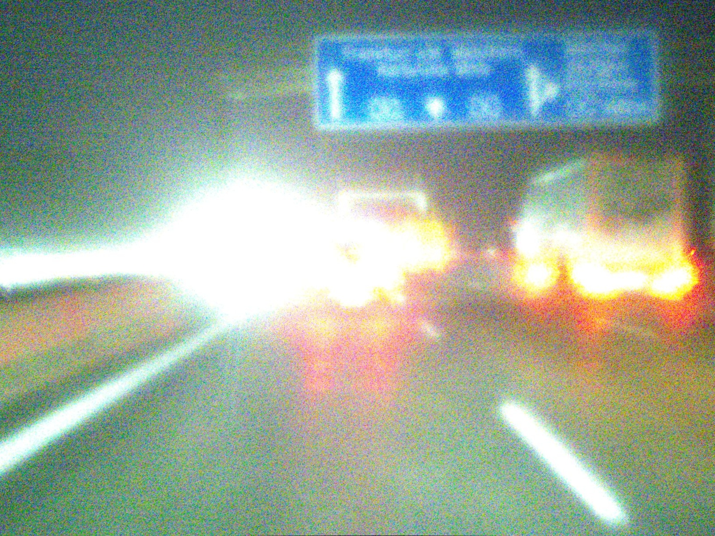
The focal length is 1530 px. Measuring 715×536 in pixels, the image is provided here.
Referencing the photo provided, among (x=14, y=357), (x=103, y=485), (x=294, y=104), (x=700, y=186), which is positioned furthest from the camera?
(x=294, y=104)

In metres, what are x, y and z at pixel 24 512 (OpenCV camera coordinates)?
(-1.95, 1.42, 8.95)

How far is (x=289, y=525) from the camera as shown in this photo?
8595 millimetres

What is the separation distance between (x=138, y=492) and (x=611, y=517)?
307 centimetres

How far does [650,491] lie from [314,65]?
48.9m

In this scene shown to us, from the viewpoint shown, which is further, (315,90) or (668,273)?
(315,90)

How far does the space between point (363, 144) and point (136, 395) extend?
1657 inches

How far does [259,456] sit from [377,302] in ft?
66.6

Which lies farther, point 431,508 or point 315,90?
point 315,90

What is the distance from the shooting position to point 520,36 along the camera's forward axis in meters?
57.7

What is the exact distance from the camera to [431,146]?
190 feet

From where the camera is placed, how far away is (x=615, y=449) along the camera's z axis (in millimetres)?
11970

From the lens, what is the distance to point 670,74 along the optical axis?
2271 inches

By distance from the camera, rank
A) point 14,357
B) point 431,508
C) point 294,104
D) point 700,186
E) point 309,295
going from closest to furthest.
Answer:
point 431,508 < point 14,357 < point 309,295 < point 700,186 < point 294,104

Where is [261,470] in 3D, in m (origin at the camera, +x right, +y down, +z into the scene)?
(-0.67, 1.40, 10.67)

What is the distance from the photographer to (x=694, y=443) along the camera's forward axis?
12.2 m

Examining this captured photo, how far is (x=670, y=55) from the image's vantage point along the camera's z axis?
5765 cm

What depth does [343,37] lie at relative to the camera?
189ft

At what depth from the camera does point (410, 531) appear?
27.5 ft

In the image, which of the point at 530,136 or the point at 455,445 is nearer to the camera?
the point at 455,445

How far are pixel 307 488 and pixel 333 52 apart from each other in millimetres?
48506

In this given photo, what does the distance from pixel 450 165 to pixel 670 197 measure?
64.7 feet

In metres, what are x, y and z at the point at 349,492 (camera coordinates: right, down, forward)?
(-0.05, 1.39, 9.52)
